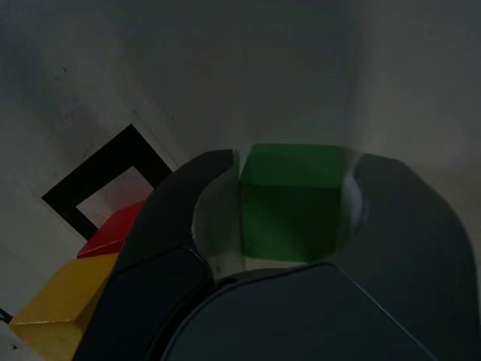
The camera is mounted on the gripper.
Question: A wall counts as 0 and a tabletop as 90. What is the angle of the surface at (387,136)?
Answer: approx. 90°

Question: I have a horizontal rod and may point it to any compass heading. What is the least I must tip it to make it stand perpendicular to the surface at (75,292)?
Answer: approx. 1°

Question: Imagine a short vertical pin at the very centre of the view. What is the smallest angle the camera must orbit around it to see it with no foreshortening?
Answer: approx. 58°

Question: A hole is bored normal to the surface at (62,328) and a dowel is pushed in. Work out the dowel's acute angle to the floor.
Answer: approx. 83°

